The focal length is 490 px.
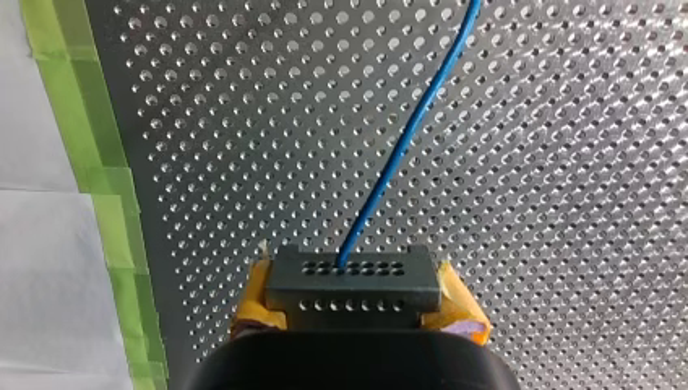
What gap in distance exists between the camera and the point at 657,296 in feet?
1.653

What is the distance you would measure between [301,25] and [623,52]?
0.255m

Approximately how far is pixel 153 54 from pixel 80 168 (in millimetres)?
128

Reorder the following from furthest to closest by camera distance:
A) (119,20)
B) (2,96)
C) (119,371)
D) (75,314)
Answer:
(119,371)
(75,314)
(2,96)
(119,20)

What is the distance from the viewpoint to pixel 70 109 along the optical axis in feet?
1.343

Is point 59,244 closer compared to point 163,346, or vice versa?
point 59,244

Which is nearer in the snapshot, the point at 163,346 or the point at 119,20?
the point at 119,20

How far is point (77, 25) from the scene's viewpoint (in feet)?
1.238

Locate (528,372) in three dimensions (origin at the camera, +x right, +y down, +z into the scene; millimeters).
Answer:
(206, 186, 555)

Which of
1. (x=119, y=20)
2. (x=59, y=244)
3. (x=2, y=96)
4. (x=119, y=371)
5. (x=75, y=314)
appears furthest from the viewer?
(x=119, y=371)

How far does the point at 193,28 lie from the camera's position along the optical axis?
37.9 cm

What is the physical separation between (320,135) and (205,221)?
140 mm

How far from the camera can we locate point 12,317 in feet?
1.748

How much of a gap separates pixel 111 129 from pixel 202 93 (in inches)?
3.42

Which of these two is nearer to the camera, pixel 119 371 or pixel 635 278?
pixel 635 278

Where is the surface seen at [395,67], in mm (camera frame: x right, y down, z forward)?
(40, -114, 396)

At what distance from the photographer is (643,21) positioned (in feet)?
1.236

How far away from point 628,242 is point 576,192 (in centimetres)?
8.4

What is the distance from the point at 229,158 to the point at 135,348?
0.257 meters

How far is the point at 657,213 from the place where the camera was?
45.8 centimetres

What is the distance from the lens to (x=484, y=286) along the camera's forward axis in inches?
19.60

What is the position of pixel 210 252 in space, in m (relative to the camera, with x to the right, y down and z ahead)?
(-0.133, 0.043, 0.477)

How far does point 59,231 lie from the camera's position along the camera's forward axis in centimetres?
46.9
